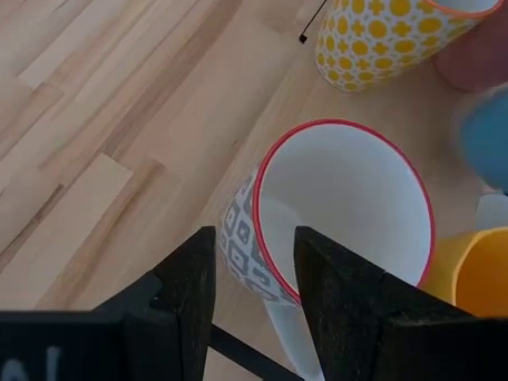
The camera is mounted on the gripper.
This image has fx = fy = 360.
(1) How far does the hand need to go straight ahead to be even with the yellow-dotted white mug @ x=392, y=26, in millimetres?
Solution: Roughly 147 millimetres ahead of the tips.
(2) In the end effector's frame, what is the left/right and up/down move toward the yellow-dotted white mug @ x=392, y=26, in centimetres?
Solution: Move the gripper 9.2 centimetres right and 7.2 centimetres up.
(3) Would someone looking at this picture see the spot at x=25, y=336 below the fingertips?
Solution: Yes.
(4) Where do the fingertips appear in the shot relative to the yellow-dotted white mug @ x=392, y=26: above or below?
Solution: In the shot, the fingertips are below the yellow-dotted white mug @ x=392, y=26.
